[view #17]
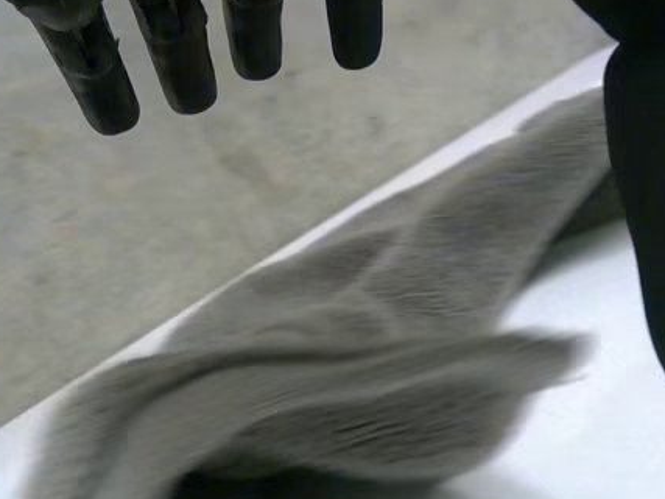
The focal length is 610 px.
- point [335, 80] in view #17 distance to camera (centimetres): 76.1
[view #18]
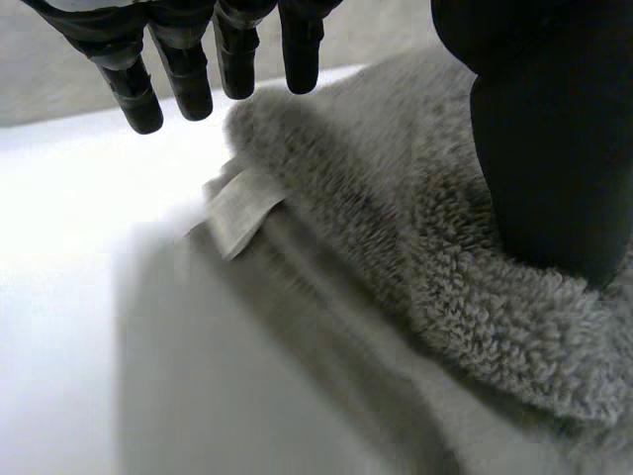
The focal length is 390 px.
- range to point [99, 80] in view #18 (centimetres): 54.4
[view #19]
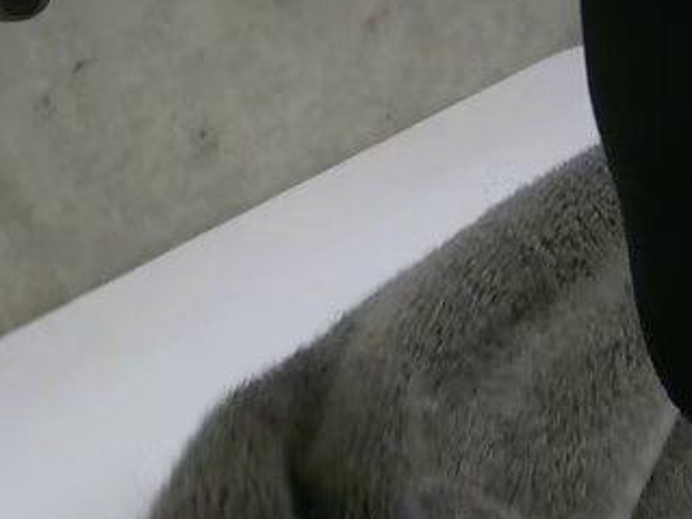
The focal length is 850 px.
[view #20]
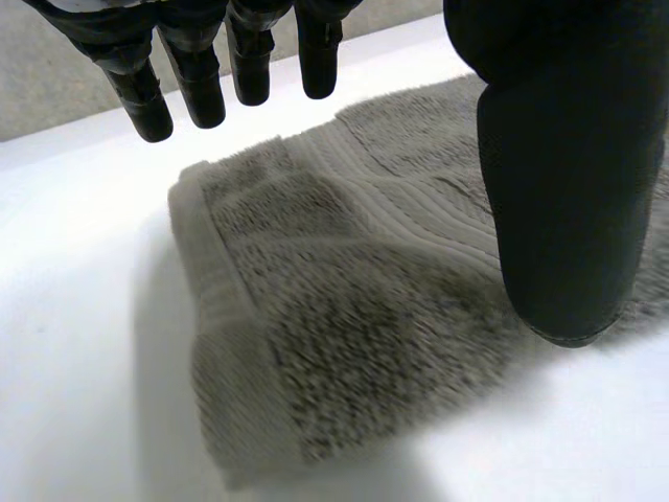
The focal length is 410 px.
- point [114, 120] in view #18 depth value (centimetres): 50.7
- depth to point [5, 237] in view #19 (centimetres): 64.2
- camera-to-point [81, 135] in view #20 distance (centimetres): 46.2
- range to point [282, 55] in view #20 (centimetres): 57.6
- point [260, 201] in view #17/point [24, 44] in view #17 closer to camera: point [24, 44] in view #17
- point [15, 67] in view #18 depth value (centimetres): 49.7
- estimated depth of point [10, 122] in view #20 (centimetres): 49.4
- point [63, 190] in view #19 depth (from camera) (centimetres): 66.3
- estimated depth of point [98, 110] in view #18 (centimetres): 55.8
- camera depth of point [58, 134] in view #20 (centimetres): 47.7
